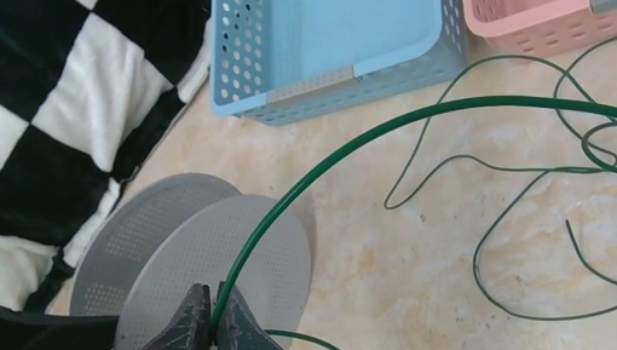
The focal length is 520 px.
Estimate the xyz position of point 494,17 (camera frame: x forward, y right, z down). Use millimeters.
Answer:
(396, 127, -108)

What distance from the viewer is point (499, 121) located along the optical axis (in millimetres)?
421

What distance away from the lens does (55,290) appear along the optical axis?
675 millimetres

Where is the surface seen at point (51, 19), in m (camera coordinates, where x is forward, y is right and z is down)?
(0.545, -0.278, -0.169)

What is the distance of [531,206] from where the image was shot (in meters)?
0.395

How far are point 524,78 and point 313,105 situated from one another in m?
0.164

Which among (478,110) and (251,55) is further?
(251,55)

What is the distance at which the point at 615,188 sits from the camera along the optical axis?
1.215 ft

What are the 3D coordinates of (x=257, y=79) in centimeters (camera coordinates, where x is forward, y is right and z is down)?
(53.1, -5.3, -9.5)

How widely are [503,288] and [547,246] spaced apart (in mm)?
41

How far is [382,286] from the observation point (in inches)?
17.29

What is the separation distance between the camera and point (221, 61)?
492 millimetres

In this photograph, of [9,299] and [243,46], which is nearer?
[243,46]

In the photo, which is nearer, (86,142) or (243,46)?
(243,46)

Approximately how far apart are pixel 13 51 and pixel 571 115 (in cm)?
52.9

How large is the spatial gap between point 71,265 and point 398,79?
1.612ft

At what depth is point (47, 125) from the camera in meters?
0.569

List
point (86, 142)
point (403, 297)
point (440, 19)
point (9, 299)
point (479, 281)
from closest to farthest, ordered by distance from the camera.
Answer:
point (440, 19), point (479, 281), point (403, 297), point (86, 142), point (9, 299)

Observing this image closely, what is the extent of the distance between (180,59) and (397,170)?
0.298 metres

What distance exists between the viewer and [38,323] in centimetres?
27.7

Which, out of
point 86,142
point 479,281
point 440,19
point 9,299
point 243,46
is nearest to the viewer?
point 440,19

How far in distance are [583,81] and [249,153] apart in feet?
0.972

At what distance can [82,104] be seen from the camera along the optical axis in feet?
1.874
